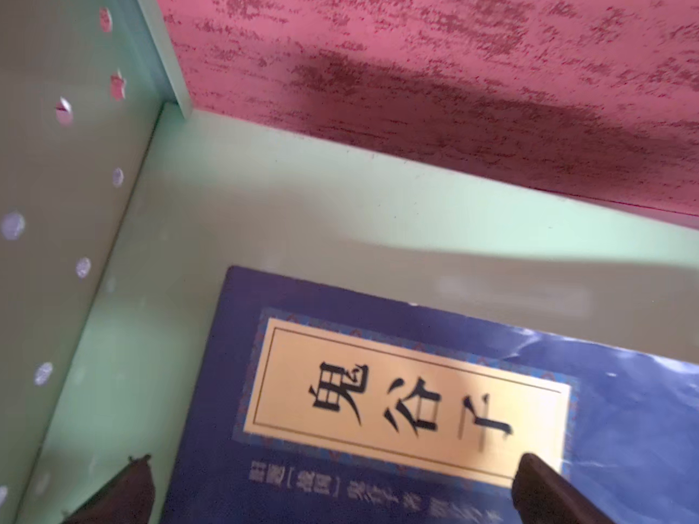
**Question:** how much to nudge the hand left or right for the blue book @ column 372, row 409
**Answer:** 1.1 centimeters to the right.

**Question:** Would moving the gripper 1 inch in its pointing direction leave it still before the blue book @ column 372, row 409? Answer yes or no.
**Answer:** No.

